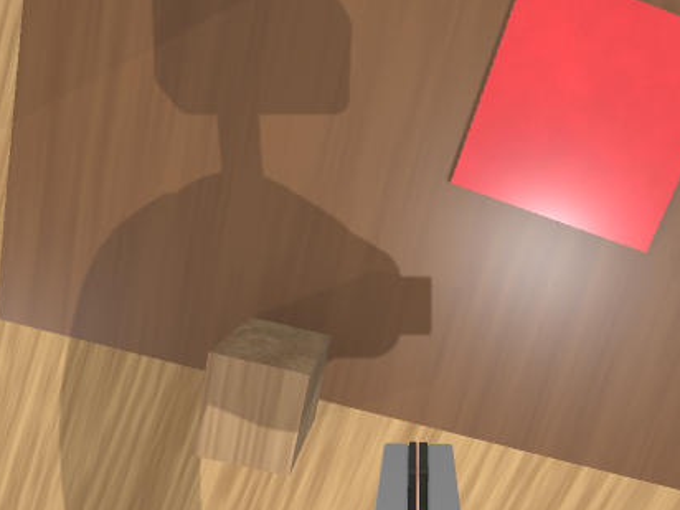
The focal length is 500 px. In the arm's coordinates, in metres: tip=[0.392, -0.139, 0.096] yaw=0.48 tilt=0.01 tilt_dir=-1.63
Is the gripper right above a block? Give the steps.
Block: at (261, 395)
Where the gripper would land: (420, 355)
Gap right in the picture ≈ -0.057 m
Gap up in the picture ≈ 0.000 m
Picture right, in the arm's axes = (cos(yaw), sin(yaw)) = (cos(0.48), sin(0.48)) = (0.887, 0.462)
Picture up, in the arm's axes = (-sin(yaw), cos(yaw)) = (-0.462, 0.887)
Move = gap right * picture right + gap up * picture up = -0.057 * (0.887, 0.462) + 0.000 * (-0.462, 0.887) = (-0.051, -0.026) m
Target = tip + move = (0.392, -0.139) + (-0.051, -0.026) = (0.341, -0.165) m
Length of the move = sqrt((-0.051)^2 + (-0.026)^2) = 0.057 m
Lined up (within 0.02 m)? 0.057 >= 0.02, so no
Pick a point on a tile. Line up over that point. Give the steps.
Tile: at (591, 106)
Where the gripper would land: (420, 355)
Gap right in the picture ≈ 0.064 m
Gap up in the picture ≈ 0.104 m
Picture right, in the arm's axes = (cos(yaw), sin(yaw)) = (cos(0.48), sin(0.48)) = (0.887, 0.462)
Picture up, in the arm's axes = (-sin(yaw), cos(yaw)) = (-0.462, 0.887)
Move = gap right * picture right + gap up * picture up = 0.064 * (0.887, 0.462) + 0.104 * (-0.462, 0.887) = (0.009, 0.122) m
Target = tip + move = (0.392, -0.139) + (0.009, 0.122) = (0.401, -0.017) m
Length of the move = sqrt(0.009^2 + 0.122^2) = 0.122 m
Lined up to begin with (within 0.02 m)? 0.122 >= 0.02, so no
